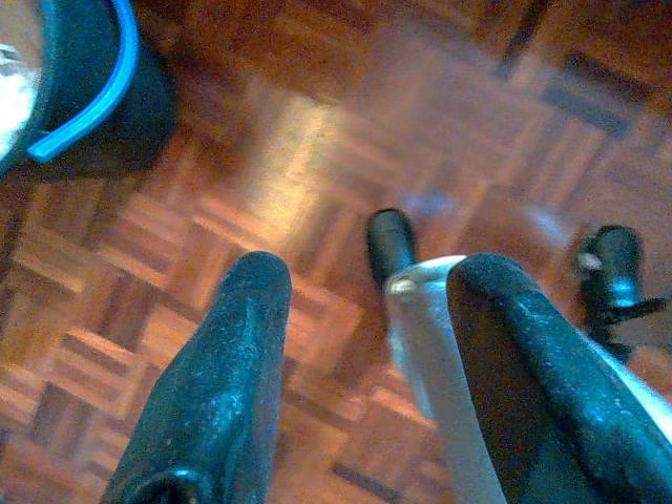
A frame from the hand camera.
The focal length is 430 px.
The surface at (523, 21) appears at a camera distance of 57.9 cm.
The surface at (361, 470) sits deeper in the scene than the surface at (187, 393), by 63.1 cm.
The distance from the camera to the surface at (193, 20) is 59.6 cm.
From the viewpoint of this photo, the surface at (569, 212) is 60.7 cm away.
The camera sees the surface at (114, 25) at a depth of 38.6 cm.
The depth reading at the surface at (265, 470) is 6.6 cm.
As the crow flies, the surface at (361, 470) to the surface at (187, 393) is 71.7 cm.
